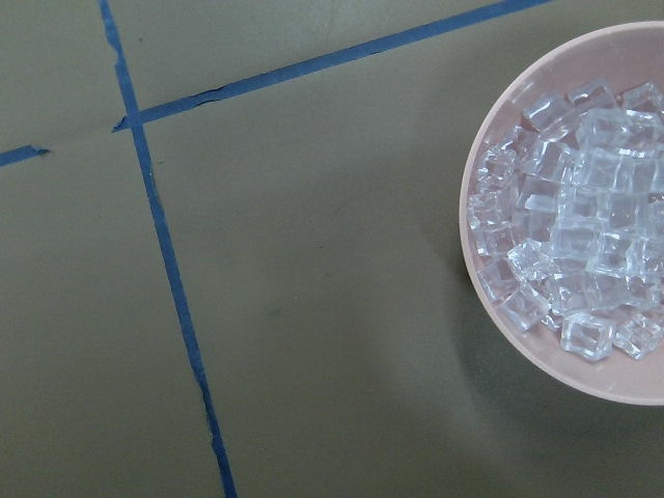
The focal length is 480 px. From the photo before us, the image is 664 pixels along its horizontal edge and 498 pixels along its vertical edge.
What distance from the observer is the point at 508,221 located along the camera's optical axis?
0.304m

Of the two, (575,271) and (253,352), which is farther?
(253,352)

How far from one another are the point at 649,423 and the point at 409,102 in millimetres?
289

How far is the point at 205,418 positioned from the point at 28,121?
270 millimetres

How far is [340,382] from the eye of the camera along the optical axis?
359 mm

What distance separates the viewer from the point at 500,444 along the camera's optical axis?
349 millimetres

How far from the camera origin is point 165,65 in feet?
1.206

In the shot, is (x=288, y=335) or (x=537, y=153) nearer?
(x=537, y=153)

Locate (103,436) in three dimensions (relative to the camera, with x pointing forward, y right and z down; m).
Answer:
(0.372, -0.179, 0.147)

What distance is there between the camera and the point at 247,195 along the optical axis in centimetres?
36.4

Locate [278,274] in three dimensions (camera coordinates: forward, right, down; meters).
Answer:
(0.362, -0.041, 0.020)

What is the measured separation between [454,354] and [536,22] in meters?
0.249

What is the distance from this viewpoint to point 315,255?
360 millimetres

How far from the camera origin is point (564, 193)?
0.967 feet

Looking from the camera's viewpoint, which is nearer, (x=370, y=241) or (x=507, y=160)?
(x=507, y=160)

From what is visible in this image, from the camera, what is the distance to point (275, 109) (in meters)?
0.362

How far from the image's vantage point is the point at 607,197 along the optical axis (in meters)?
0.289

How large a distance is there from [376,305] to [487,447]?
13.1cm

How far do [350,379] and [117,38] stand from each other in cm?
31.6

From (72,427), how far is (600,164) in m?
0.422

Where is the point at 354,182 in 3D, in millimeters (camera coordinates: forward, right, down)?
(358, 16, -49)
